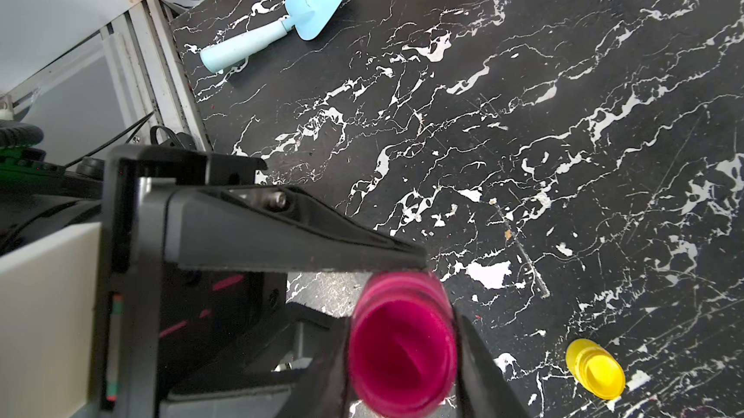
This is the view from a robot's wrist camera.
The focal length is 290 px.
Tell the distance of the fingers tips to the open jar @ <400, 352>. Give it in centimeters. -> 1 cm
